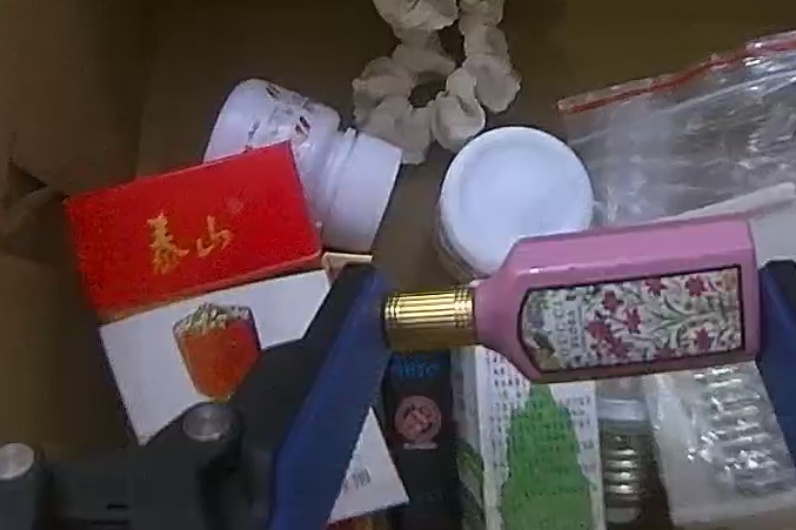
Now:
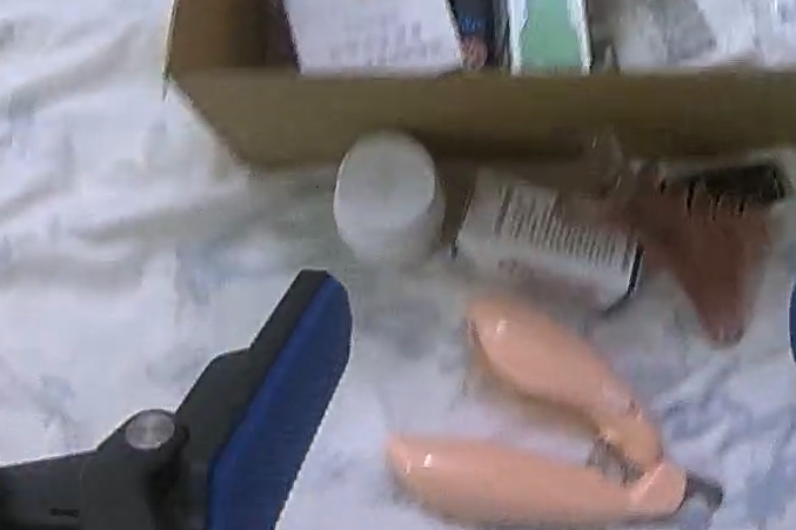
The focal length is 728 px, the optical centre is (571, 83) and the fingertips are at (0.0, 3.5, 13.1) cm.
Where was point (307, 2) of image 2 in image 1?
[156, 413]
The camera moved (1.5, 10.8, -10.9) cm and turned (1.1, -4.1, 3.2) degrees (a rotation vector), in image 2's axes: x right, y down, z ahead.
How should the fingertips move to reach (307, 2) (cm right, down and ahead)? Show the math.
Match in image 1: (156, 413)
Lens distortion: too large to triangulate
Estimated depth ≈ 24.3 cm
Right of the camera ≈ -9.3 cm
Down from the camera ≈ -2.9 cm
Offset = (right, down, depth) − fingertips = (-9.3, -2.9, 24.3) − (0.0, 3.5, 13.1) = (-9.3, -6.4, 11.2) cm
Between the fingers? no
